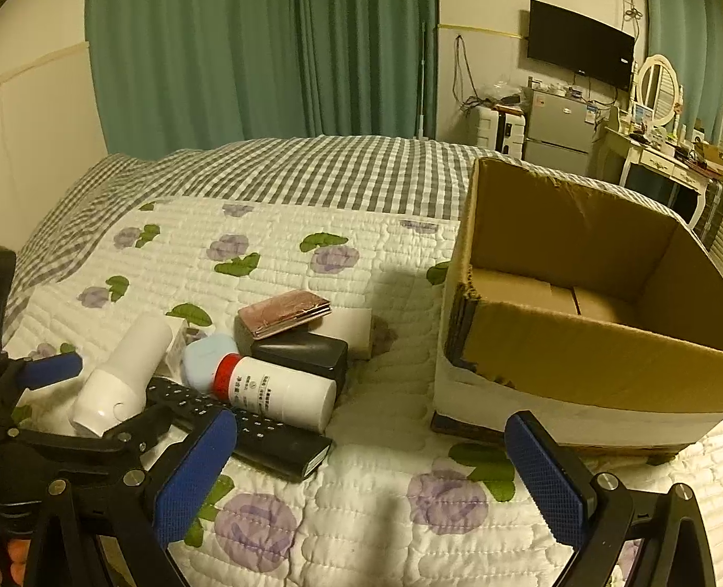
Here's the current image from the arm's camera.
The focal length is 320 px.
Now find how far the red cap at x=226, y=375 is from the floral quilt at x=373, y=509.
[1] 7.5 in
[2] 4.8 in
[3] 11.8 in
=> 2
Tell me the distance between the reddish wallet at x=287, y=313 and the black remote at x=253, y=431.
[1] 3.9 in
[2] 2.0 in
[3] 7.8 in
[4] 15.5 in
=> 1
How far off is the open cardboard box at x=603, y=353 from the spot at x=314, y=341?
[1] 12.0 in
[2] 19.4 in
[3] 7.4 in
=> 3
